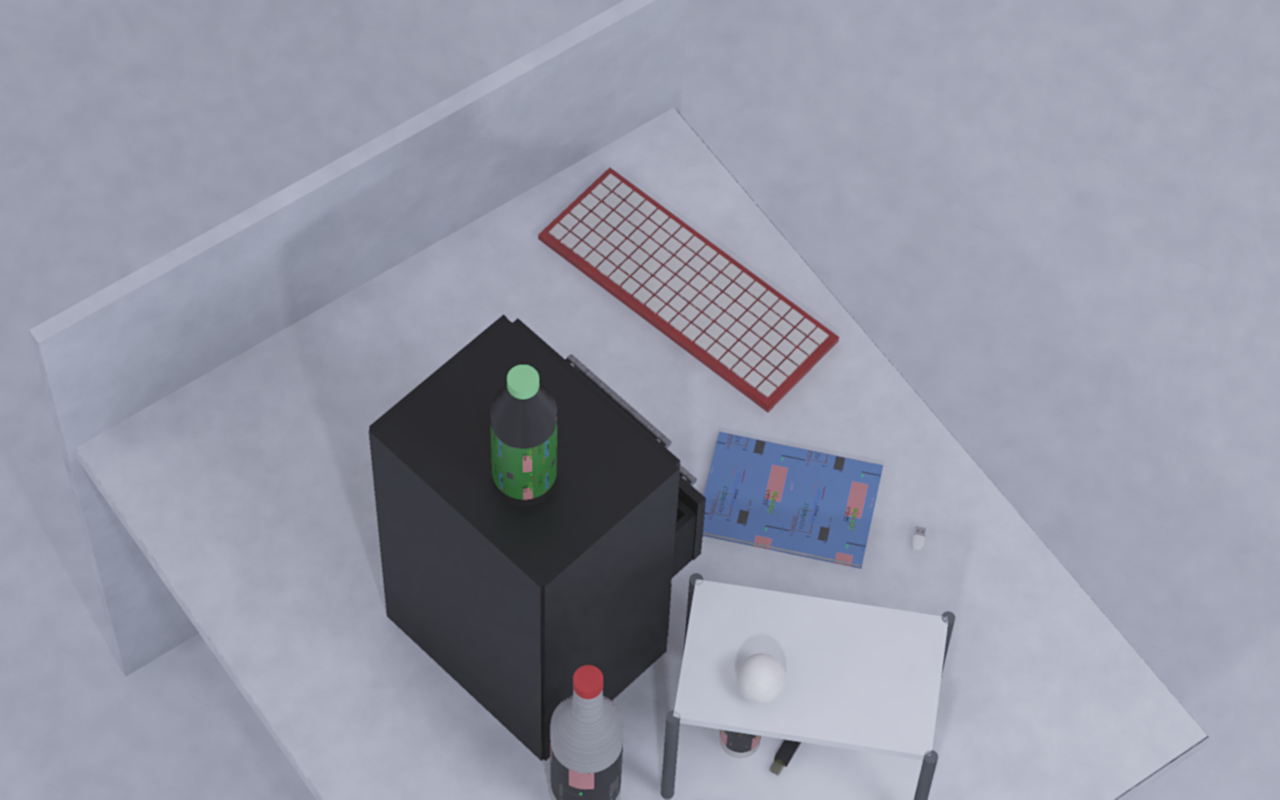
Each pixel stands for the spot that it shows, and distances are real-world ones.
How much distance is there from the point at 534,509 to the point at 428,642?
409mm

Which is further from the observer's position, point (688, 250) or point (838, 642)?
point (688, 250)

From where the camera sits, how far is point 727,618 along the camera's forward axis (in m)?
3.499

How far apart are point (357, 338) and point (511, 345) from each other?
20.99 inches

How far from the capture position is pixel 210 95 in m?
4.792

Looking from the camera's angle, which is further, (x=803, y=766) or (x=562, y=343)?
(x=562, y=343)

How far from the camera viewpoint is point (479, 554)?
3.335 m

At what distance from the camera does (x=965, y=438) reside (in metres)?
4.539

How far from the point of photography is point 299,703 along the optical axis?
365.9cm

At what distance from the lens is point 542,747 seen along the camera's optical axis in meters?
3.602

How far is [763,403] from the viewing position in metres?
3.846

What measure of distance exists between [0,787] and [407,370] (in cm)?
85.2

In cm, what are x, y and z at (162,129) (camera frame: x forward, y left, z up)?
(476.1, 68.4, 38.7)

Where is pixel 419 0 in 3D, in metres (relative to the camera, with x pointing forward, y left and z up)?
(4.884, 0.324, 0.587)

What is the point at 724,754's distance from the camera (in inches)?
142.76

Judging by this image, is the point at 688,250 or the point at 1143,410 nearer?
the point at 688,250

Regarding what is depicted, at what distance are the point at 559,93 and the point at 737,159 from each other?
91.8 cm
